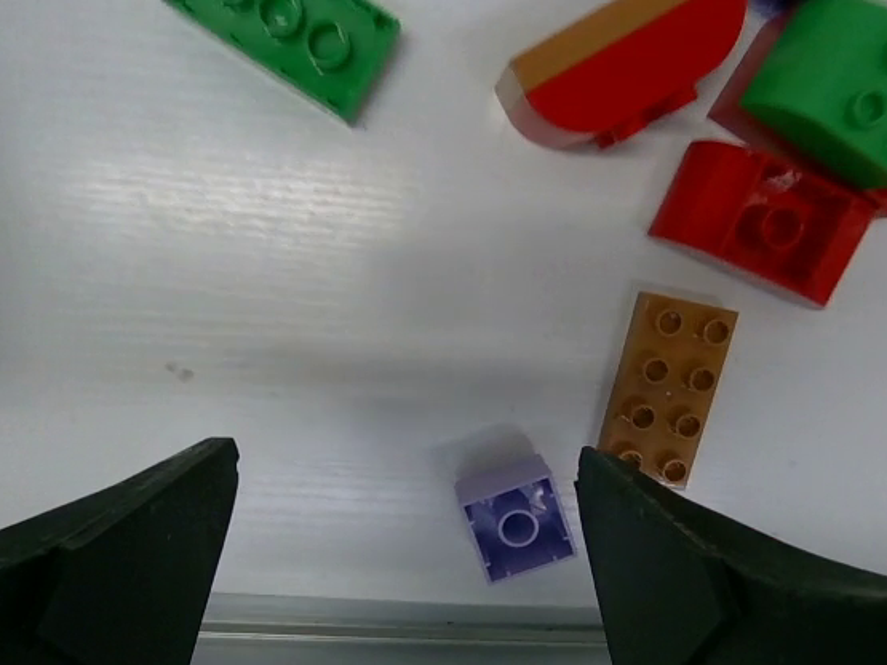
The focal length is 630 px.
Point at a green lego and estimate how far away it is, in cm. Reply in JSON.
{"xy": [846, 87], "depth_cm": 16.2}
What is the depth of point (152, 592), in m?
0.107
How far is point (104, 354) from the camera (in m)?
0.210
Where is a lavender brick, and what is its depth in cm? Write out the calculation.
Position in the image: (512, 504)
Edges: (499, 469), (532, 567)
Apparent size = √((532 - 499)² + (567 - 469)²) = 103 px
Physical size ≈ 3.4 cm
Distance = focal length · physical size / apparent size = 630 · 3.4 / 103 = 20.8 cm
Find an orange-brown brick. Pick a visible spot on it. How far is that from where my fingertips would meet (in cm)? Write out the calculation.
Where the fingertips would meet: at (402, 459), depth ≈ 14.9 cm
Orange-brown brick: at (678, 339), depth ≈ 20.6 cm
Ahead = object depth - fingertip depth = 20.6 - 14.9 = 5.7 cm
Right of the fingertips ≈ 8.8 cm
Down from the fingertips ≈ -3.3 cm
Total distance = √(ahead² + right² + down²) = √(5.7² + 8.8² + (-3.3)²) = 11.0 cm
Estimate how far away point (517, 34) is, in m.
0.192
